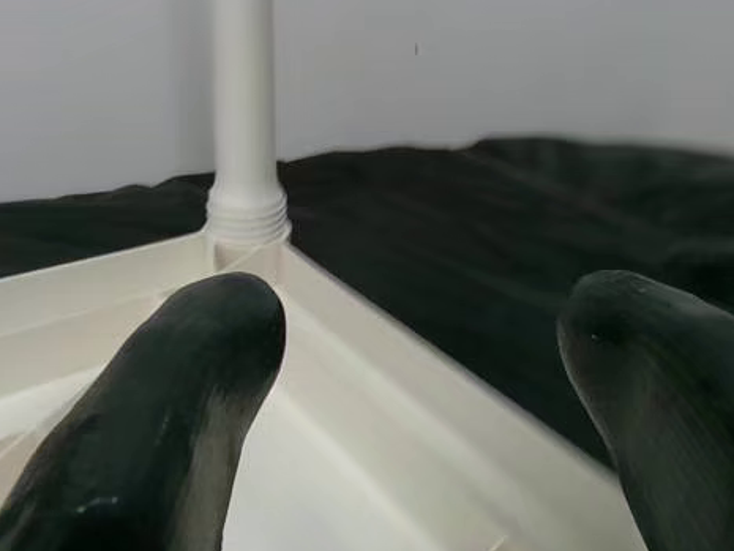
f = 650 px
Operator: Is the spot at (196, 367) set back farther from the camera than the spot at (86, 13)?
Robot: no
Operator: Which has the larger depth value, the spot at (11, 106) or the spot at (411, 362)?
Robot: the spot at (11, 106)
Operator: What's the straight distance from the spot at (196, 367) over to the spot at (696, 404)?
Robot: 0.05 meters
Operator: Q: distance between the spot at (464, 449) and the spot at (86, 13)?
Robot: 0.39 meters
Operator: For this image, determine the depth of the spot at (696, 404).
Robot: 0.07 meters
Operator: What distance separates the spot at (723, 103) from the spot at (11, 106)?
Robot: 0.86 meters
